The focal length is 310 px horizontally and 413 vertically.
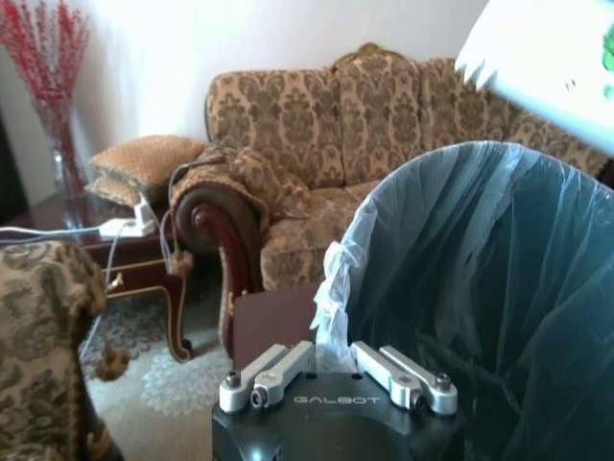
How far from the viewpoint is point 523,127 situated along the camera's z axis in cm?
194.3

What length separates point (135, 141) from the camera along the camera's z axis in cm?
164.1

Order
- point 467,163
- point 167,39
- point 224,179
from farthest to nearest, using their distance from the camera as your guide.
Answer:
point 167,39 → point 224,179 → point 467,163

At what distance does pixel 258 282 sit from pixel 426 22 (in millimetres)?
1767

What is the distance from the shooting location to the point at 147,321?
166.6 centimetres

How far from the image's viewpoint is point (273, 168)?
151.6cm

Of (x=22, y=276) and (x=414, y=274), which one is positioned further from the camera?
(x=22, y=276)

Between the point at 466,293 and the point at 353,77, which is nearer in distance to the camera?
the point at 466,293

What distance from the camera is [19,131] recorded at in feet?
5.82

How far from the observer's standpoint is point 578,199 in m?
0.21

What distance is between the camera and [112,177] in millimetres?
1507

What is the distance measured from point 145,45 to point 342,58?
118.4 centimetres

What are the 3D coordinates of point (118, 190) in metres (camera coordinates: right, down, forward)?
(-0.927, -0.152, 1.506)

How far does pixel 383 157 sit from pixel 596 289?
1.74 meters

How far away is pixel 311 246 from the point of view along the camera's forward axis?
129.6cm

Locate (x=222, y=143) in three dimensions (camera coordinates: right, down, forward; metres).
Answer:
(-0.481, -0.366, 1.711)

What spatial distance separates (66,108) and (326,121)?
1.40 meters
